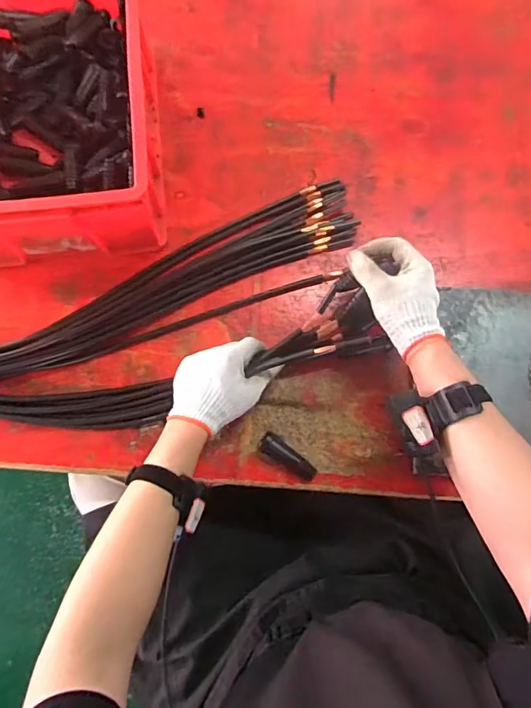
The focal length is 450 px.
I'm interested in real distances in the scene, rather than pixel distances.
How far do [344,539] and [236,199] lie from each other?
51.4cm

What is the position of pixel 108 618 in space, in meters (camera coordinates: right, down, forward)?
(-0.135, 0.227, 0.400)

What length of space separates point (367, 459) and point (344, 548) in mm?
125

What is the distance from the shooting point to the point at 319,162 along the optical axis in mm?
701

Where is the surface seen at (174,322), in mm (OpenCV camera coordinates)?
(-132, -47, 656)

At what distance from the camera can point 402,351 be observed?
52.6cm

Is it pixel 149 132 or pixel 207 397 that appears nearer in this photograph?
pixel 207 397

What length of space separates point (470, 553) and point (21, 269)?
0.73 meters

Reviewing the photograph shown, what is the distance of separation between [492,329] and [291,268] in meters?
0.29

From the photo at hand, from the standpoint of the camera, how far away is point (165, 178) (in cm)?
68.9

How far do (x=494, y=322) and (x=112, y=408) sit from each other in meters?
0.54

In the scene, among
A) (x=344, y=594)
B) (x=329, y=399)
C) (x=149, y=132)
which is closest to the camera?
(x=344, y=594)

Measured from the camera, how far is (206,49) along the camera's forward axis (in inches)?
30.54

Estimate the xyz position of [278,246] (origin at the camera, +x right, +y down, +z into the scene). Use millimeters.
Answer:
(20, -160, 669)

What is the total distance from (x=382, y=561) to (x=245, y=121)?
71.0 cm

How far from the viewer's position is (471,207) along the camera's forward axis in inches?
27.05

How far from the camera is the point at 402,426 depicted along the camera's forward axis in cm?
48.9

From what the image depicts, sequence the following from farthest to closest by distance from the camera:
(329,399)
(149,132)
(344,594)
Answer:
1. (149,132)
2. (329,399)
3. (344,594)

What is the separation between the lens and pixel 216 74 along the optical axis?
769 mm

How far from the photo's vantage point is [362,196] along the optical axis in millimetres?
695

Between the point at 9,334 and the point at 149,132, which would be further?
the point at 149,132

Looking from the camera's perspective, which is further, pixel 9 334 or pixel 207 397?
pixel 9 334

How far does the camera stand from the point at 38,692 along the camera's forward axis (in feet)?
1.20
